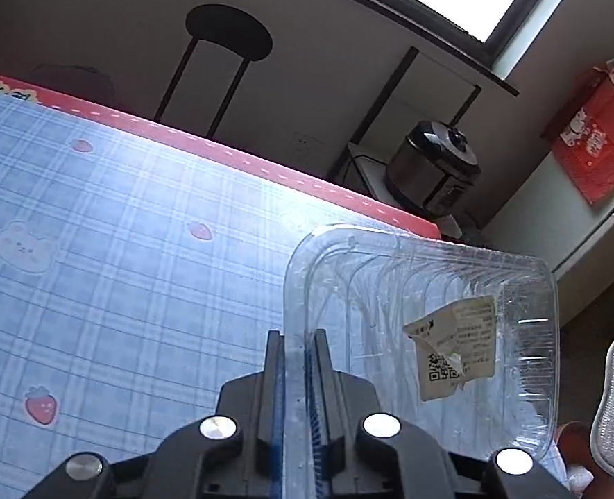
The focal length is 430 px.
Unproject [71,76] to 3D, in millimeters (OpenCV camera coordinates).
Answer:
(-716, -527, 1090)

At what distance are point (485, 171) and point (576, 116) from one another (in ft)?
1.643

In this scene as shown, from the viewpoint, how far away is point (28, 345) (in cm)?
27.4

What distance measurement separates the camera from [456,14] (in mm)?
1416

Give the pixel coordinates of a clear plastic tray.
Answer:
[422,351]

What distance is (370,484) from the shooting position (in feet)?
0.225

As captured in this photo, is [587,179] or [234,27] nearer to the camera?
[234,27]

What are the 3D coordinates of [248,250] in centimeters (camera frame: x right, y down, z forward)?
(-6.4, 0.1, 46.6)

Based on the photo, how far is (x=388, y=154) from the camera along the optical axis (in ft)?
5.403

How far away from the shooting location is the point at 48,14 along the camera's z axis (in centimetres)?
94.8

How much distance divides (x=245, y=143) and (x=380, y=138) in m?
0.513

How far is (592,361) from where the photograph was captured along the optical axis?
7.675ft

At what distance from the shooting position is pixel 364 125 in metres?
1.528

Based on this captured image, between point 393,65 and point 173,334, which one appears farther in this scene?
point 393,65

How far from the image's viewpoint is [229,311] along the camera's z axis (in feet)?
1.303

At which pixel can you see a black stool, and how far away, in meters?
(227,35), 1.002 meters

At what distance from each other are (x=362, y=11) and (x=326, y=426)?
1.368 m

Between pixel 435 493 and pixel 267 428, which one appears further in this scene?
pixel 267 428

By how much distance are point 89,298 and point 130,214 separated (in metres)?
0.116
